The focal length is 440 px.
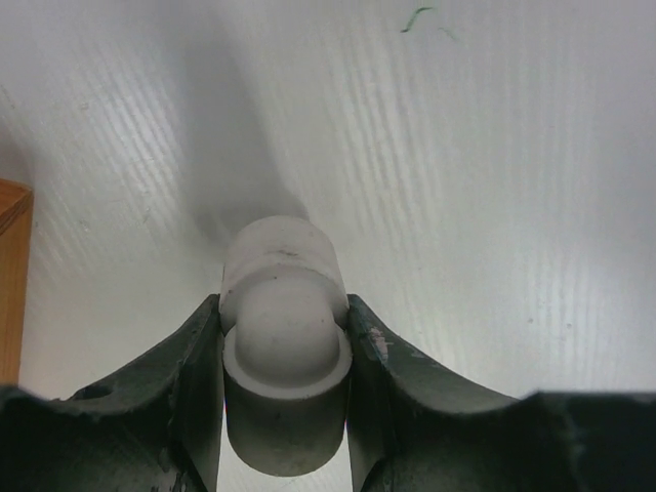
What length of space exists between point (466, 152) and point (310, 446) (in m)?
0.108

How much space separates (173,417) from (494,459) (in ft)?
0.143

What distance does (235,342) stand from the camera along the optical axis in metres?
0.111

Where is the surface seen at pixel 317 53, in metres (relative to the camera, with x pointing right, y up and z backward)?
(-0.003, 0.058, -0.133)

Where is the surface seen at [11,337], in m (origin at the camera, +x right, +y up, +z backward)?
(-0.112, -0.032, -0.147)

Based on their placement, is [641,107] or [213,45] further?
[641,107]

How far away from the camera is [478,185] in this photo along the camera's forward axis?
0.536ft

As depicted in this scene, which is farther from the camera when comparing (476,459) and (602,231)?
(602,231)

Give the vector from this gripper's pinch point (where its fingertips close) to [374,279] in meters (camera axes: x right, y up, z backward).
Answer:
(0.032, 0.006, -0.027)

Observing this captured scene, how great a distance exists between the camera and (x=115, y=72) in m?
0.124

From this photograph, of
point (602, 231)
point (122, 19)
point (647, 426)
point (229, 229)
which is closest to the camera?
point (647, 426)

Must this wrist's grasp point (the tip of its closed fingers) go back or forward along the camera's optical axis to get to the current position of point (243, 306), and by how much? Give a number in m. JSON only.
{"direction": "back", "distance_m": 0.035}

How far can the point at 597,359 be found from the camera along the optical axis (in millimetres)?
219

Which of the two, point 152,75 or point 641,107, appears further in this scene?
point 641,107

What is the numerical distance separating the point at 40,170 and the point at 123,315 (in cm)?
6.0

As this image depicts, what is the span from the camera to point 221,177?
0.145 metres

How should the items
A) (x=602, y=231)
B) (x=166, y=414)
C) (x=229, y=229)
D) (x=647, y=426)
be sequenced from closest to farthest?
(x=647, y=426) → (x=166, y=414) → (x=229, y=229) → (x=602, y=231)

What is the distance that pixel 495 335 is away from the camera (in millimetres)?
200

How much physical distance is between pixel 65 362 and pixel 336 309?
120 millimetres

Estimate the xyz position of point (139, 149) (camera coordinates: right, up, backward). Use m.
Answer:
(-0.060, 0.031, -0.136)

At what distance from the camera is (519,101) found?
0.496 ft

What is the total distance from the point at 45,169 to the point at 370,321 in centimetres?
11.1

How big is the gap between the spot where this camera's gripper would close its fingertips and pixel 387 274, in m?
0.046

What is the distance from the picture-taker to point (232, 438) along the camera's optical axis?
115mm

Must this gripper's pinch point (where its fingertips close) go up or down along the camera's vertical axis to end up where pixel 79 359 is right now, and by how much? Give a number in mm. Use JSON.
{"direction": "down", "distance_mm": 26}

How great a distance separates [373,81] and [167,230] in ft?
0.276

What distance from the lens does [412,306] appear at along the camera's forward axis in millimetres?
185
